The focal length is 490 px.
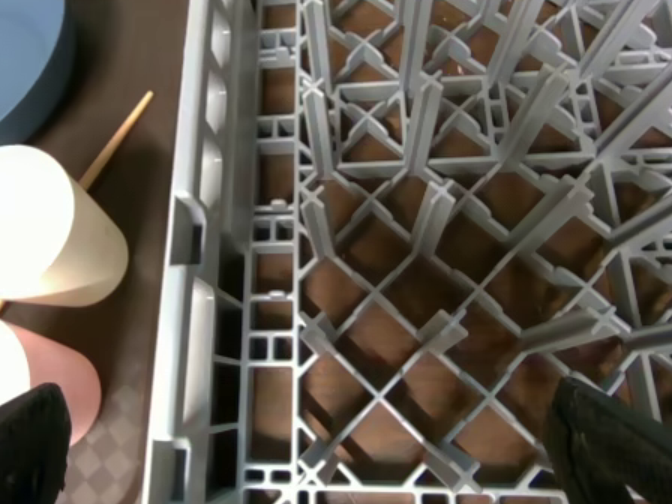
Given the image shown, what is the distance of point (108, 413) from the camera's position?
267 mm

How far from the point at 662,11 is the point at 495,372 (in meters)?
0.244

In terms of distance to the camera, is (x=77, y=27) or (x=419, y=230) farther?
(x=77, y=27)

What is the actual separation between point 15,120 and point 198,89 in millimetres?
154

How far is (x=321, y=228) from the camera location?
227mm

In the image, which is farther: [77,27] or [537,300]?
[77,27]

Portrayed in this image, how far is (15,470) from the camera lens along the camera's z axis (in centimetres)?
7.6

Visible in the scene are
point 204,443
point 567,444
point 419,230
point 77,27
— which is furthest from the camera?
point 77,27

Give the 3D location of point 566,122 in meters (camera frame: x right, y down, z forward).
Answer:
(0.131, -0.075, 0.288)

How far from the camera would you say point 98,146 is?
12.45 inches

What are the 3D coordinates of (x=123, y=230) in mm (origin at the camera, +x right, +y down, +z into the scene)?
(-134, -14, 297)

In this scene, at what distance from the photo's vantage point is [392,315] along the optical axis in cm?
27.6

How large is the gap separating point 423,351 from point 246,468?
10.8 centimetres

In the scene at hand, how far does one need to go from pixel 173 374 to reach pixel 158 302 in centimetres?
11.6

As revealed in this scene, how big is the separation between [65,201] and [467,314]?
0.212 metres

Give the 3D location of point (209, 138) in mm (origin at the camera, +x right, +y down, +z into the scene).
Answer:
(-61, -54, 229)

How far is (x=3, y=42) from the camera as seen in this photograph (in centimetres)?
34.1

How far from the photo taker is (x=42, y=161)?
221 mm

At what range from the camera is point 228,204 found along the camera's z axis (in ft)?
0.806

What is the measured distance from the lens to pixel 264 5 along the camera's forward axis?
1.082 feet

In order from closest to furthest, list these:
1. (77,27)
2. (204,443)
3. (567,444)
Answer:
(567,444), (204,443), (77,27)

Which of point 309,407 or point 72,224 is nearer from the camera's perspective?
point 72,224

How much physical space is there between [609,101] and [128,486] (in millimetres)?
352
